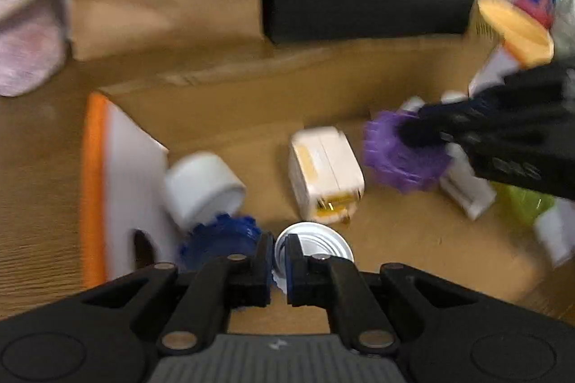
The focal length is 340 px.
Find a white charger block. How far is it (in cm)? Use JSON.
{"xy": [326, 175], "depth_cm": 18.4}
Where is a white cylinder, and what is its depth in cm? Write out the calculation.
Pixel: (205, 184)
Opposite edges: (166, 202), (236, 175)
Size in pixels = sqrt((236 - 166)**2 + (202 - 175)**2) = 75 px
Physical size ~ 4.2 cm
Distance = focal length * physical size / size in pixels = 340 * 4.2 / 75 = 19.0 cm
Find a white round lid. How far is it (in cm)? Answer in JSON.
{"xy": [317, 242], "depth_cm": 16.2}
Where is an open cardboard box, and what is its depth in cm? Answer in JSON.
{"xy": [236, 112], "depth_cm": 22.6}
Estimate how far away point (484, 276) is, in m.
0.185
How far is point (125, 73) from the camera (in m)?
0.300
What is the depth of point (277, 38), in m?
0.331
